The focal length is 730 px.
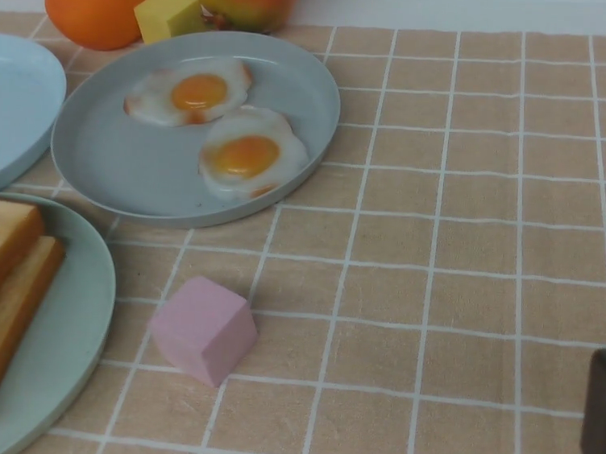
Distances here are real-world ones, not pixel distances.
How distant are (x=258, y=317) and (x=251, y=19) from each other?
251 millimetres

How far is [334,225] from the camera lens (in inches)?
16.90

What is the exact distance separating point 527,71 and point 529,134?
6.7cm

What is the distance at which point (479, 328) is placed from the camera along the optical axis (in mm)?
371

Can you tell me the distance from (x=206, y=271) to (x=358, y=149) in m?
0.129

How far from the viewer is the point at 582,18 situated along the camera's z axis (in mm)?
541

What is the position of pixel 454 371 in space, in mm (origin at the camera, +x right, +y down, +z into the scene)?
(74, 71, 356)

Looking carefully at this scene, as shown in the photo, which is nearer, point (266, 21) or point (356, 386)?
point (356, 386)

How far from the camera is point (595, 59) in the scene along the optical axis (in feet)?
1.661

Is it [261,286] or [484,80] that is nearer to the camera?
[261,286]

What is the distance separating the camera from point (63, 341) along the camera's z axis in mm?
394

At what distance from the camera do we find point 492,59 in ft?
1.701

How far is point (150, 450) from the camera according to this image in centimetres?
34.9

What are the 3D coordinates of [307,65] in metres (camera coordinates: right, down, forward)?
(0.003, -0.113, 0.511)

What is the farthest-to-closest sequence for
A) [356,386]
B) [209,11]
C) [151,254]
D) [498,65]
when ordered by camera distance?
[209,11]
[498,65]
[151,254]
[356,386]

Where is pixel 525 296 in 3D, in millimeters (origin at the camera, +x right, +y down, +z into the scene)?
(118, 37, 381)

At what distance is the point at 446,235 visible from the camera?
0.414 metres

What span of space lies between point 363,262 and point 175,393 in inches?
4.81

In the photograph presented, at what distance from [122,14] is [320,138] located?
0.190 meters

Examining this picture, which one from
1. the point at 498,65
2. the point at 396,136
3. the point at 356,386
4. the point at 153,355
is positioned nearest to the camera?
the point at 356,386

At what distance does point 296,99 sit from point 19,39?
0.220 m

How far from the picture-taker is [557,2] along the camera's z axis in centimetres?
55.7

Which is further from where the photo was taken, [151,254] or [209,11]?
[209,11]
